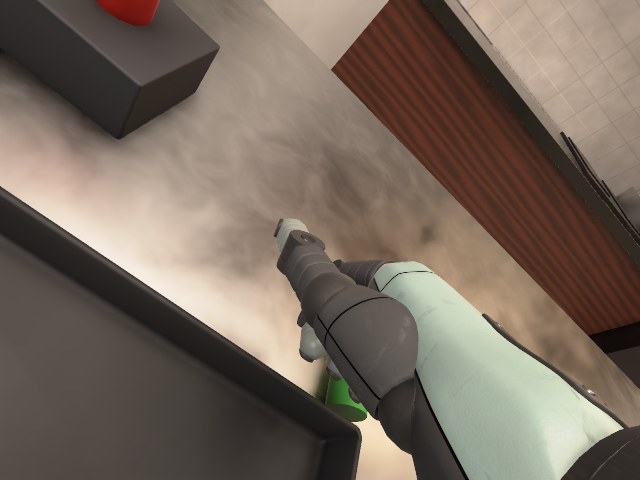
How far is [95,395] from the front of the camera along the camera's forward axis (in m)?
0.159

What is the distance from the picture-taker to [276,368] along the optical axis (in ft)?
0.750

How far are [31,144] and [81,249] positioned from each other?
0.091 m

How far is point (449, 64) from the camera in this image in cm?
135.6

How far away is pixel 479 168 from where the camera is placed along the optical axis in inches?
62.35

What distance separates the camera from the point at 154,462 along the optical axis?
0.161 metres

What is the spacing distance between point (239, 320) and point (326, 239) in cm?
12.6

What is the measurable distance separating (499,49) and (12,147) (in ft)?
7.048

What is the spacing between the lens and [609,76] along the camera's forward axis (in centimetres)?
175.2

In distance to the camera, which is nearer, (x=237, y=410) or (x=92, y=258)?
(x=92, y=258)

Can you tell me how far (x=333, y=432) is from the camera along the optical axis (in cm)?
21.1

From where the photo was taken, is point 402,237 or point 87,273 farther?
point 402,237

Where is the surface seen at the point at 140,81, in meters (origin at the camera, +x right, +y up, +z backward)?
(-0.104, 0.092, -0.204)

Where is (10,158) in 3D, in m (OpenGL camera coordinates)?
(-0.164, 0.043, -0.187)

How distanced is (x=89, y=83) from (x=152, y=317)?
0.482 feet

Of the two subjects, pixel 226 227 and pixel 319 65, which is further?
pixel 319 65

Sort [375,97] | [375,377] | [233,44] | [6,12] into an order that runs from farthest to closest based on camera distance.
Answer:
[375,97] > [233,44] > [6,12] > [375,377]

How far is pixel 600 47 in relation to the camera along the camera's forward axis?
1690mm

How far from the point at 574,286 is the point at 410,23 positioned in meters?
1.550

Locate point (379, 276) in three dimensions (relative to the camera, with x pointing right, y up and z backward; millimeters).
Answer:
(23, -14, -135)

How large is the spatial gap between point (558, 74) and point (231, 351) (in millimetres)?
2247

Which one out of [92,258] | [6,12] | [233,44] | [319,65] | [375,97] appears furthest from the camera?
[375,97]

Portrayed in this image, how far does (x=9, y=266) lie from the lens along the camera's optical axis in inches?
6.35
